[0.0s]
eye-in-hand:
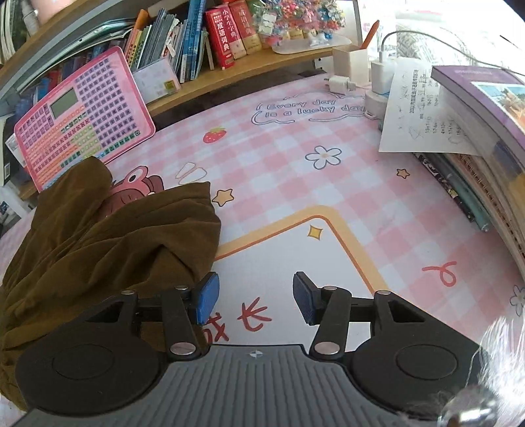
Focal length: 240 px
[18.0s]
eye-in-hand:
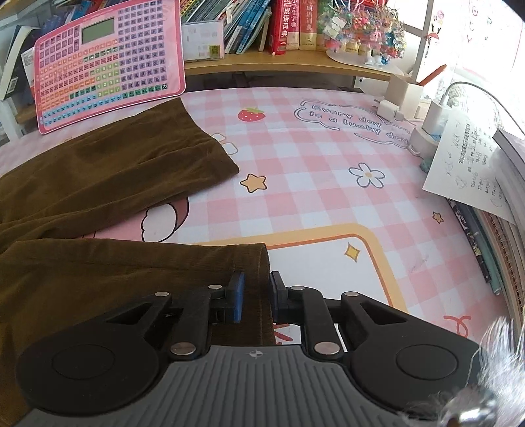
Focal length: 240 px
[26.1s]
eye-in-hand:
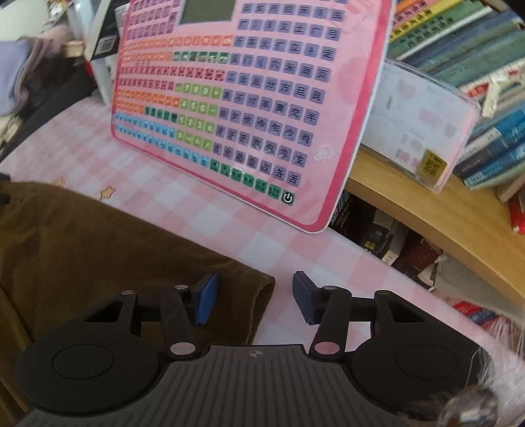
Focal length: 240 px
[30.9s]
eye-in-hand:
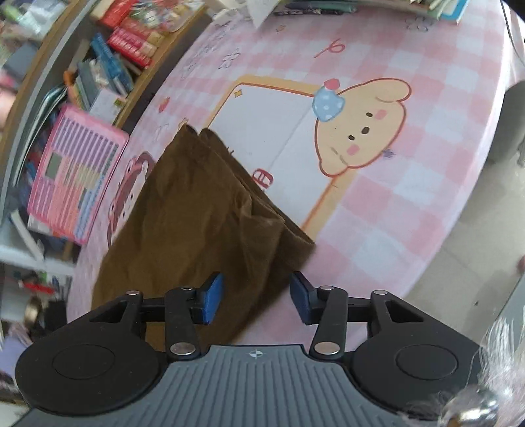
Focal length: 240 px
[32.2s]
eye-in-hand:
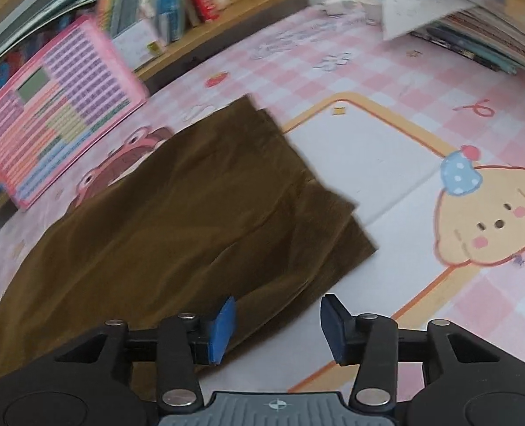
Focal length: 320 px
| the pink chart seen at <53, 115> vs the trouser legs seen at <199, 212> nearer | trouser legs |
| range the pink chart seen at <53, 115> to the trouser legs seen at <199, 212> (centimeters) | 41.8 |
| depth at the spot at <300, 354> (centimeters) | 16.8 |
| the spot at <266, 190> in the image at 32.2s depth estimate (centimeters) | 24.1 |
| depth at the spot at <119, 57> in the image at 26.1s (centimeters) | 23.7 |
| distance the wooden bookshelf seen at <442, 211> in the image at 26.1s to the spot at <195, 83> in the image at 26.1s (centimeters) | 23.2 |
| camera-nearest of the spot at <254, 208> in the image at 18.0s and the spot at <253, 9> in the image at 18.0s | spot at <254, 208> in the image at 18.0s |
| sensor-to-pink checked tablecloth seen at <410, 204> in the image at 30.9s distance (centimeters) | 13.0 |
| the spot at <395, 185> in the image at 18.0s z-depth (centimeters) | 24.0 |
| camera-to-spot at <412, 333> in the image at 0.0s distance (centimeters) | 5.5 |
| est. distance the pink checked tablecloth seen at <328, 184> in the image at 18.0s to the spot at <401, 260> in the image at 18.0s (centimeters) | 10.3 |
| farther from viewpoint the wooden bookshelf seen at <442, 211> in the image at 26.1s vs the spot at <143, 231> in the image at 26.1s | spot at <143, 231> in the image at 26.1s |
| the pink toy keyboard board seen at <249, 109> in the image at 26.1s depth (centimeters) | 17.3 |
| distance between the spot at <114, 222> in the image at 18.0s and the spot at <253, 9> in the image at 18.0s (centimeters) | 44.3 |
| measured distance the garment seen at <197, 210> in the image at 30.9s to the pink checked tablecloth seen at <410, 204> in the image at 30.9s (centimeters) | 17.0 |
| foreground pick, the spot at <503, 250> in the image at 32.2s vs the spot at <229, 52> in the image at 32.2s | spot at <503, 250> in the image at 32.2s |
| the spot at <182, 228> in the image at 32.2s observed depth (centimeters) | 25.3 |
